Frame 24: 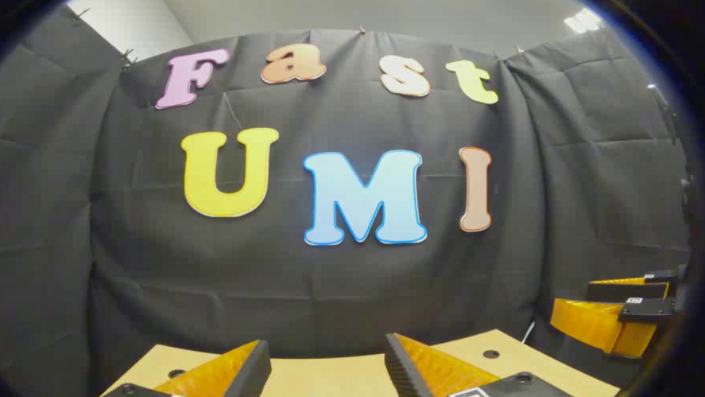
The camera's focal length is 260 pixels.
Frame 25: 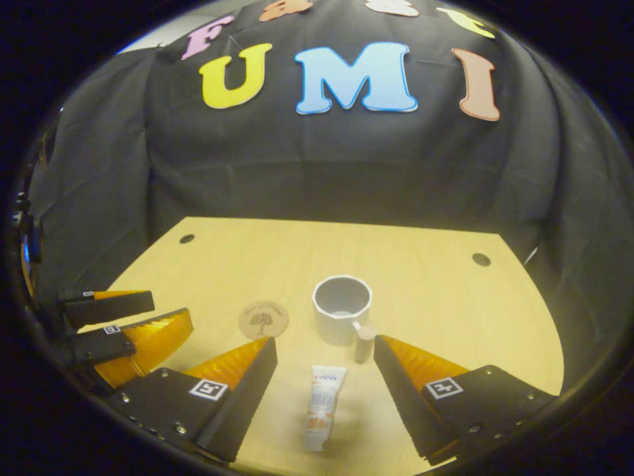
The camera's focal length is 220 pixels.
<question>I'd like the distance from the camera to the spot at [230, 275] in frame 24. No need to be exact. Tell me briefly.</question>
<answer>It's about 782 mm away.</answer>
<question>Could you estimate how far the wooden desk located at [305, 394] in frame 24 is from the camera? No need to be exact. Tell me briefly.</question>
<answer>460 mm, roughly.</answer>
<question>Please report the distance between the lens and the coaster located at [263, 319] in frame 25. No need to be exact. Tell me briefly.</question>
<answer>Roughly 336 mm from the viewpoint.</answer>
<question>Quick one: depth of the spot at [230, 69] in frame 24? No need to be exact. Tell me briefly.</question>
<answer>I'd estimate 877 mm.</answer>
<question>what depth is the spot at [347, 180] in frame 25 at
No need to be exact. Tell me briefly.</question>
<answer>I'd estimate 606 mm.</answer>
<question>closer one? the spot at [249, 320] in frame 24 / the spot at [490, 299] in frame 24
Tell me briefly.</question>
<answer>The spot at [249, 320] in frame 24, I think.</answer>
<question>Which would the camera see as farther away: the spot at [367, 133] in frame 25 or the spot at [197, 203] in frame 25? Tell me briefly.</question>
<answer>I think the spot at [197, 203] in frame 25.</answer>
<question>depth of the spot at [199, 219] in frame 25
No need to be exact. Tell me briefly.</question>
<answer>706 mm or so.</answer>
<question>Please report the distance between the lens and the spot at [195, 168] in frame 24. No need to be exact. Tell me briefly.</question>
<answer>Its depth is about 813 mm.</answer>
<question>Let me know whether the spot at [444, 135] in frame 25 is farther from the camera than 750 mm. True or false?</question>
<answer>False</answer>
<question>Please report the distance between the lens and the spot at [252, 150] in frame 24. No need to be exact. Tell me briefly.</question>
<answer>Approximately 852 mm.</answer>
